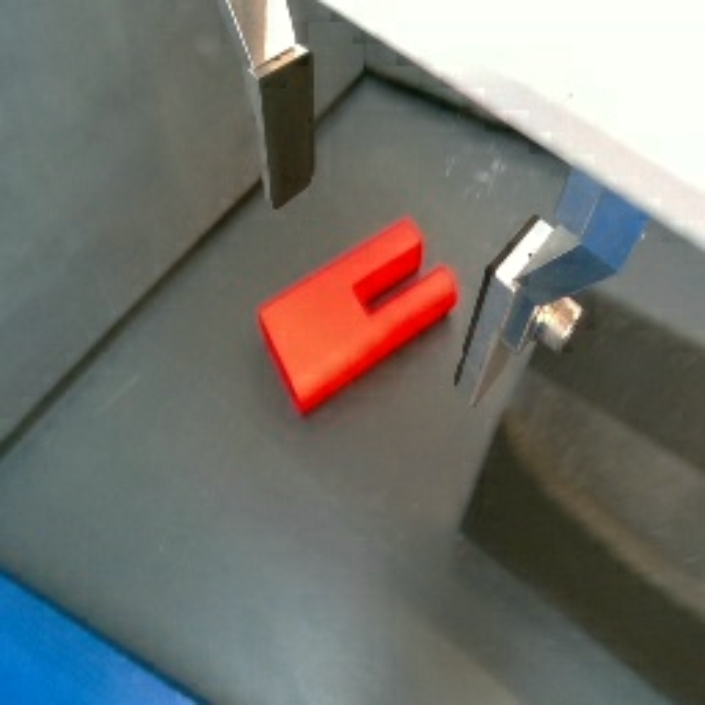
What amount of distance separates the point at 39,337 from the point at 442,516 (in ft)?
0.733

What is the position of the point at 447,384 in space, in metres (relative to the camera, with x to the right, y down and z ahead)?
(0.055, 0.012, 0.232)

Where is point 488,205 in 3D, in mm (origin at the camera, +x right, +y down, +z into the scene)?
(99, -77, 295)

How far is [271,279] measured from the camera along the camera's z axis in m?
0.274

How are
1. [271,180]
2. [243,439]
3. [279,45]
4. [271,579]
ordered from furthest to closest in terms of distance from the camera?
[243,439] > [271,579] > [271,180] > [279,45]

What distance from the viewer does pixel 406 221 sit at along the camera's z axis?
0.261 m

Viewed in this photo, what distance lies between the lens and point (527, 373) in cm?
22.5

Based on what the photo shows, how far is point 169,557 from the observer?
19.8cm

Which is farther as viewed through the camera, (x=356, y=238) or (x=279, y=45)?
(x=356, y=238)

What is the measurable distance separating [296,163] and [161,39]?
166 mm

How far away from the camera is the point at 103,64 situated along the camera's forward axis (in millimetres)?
253

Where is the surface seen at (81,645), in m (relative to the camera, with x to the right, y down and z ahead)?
(-0.084, 0.070, 0.137)

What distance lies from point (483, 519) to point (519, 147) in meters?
0.225

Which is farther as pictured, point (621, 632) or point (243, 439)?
point (243, 439)

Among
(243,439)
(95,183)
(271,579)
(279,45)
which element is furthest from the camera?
(95,183)

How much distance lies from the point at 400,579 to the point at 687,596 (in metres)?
0.114

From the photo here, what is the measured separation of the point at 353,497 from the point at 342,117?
0.244m

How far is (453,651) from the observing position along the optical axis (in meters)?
0.175

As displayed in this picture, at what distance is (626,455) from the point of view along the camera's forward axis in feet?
0.658

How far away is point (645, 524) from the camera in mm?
186

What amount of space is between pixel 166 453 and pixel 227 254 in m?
0.110

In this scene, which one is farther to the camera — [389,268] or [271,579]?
[389,268]

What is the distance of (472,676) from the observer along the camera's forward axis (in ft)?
0.559
